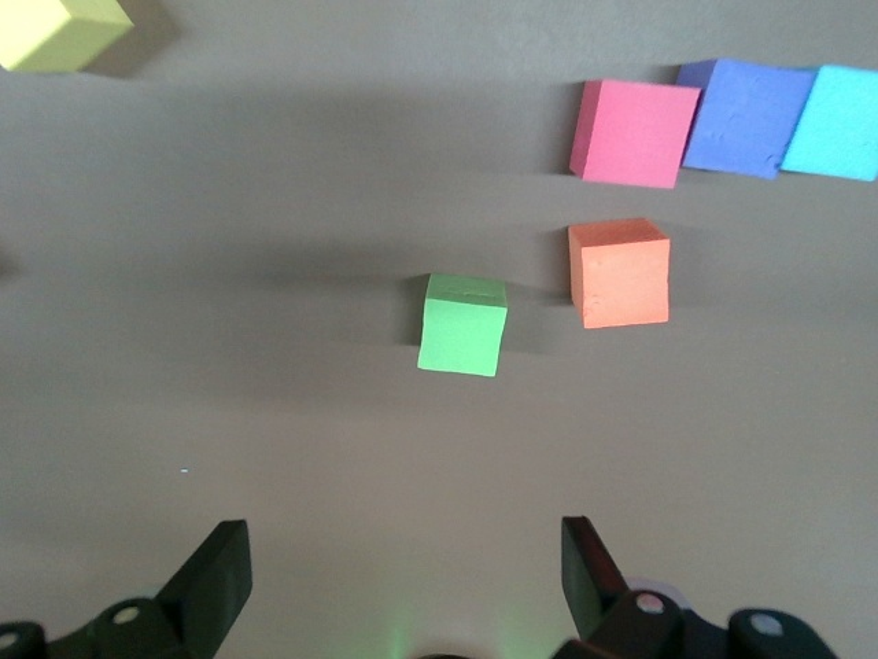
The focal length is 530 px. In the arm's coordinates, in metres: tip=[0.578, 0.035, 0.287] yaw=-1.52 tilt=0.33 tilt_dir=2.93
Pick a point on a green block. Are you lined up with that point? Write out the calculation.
Green block: pixel (464, 308)
Going straight down, the gripper lands at: (456, 252)
Gap right in the picture ≈ 0.009 m
Gap up in the picture ≈ -0.023 m
Picture right, in the arm's axes = (cos(yaw), sin(yaw)) = (cos(-1.52), sin(-1.52)) = (0.051, -0.999)
Picture up, in the arm's axes = (-sin(yaw), cos(yaw)) = (0.999, 0.051)
Move = gap right * picture right + gap up * picture up = 0.009 * (0.051, -0.999) + (-0.023) * (0.999, 0.051) = (-0.023, -0.010) m
New position = tip + move = (0.578, 0.035) + (-0.023, -0.010) = (0.555, 0.025) m
Length of the move = sqrt((-0.023)^2 + (-0.010)^2) = 0.025 m
Lined up (within 0.02 m)? 0.025 >= 0.02, so no
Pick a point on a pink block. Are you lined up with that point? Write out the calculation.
Pink block: pixel (633, 126)
Going straight down, the gripper lands at: (456, 252)
Gap right in the picture ≈ 0.112 m
Gap up in the picture ≈ 0.099 m
Picture right, in the arm's axes = (cos(yaw), sin(yaw)) = (cos(-1.52), sin(-1.52)) = (0.051, -0.999)
Picture up, in the arm's axes = (-sin(yaw), cos(yaw)) = (0.999, 0.051)
Move = gap right * picture right + gap up * picture up = 0.112 * (0.051, -0.999) + 0.099 * (0.999, 0.051) = (0.105, -0.107) m
New position = tip + move = (0.578, 0.035) + (0.105, -0.107) = (0.683, -0.072) m
Length of the move = sqrt(0.105^2 + (-0.107)^2) = 0.150 m
Lined up (within 0.02 m)? 0.150 >= 0.02, so no
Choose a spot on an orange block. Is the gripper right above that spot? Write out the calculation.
Orange block: pixel (620, 257)
Going straight down, the gripper lands at: (456, 252)
Gap right in the picture ≈ 0.116 m
Gap up in the picture ≈ 0.015 m
Picture right, in the arm's axes = (cos(yaw), sin(yaw)) = (cos(-1.52), sin(-1.52)) = (0.051, -0.999)
Picture up, in the arm's axes = (-sin(yaw), cos(yaw)) = (0.999, 0.051)
Move = gap right * picture right + gap up * picture up = 0.116 * (0.051, -0.999) + 0.015 * (0.999, 0.051) = (0.021, -0.115) m
New position = tip + move = (0.578, 0.035) + (0.021, -0.115) = (0.599, -0.080) m
Length of the move = sqrt(0.021^2 + (-0.115)^2) = 0.117 m
Lined up (within 0.02 m)? 0.117 >= 0.02, so no
